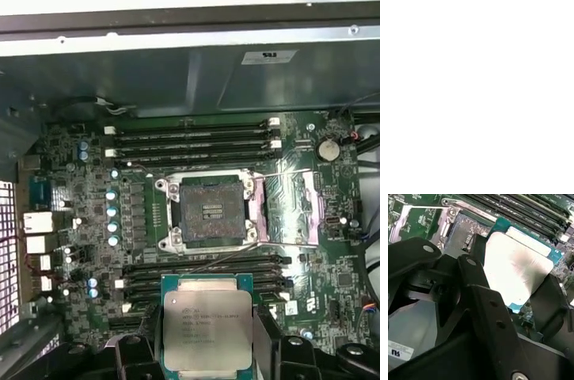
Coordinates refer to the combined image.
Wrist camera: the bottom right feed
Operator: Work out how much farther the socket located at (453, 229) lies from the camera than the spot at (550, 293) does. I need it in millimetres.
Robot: The socket located at (453, 229) is farther by 142 mm.
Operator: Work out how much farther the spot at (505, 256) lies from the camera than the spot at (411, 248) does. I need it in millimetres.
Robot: The spot at (505, 256) is farther by 40 mm.
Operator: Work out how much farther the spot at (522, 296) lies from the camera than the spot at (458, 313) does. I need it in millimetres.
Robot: The spot at (522, 296) is farther by 63 mm.
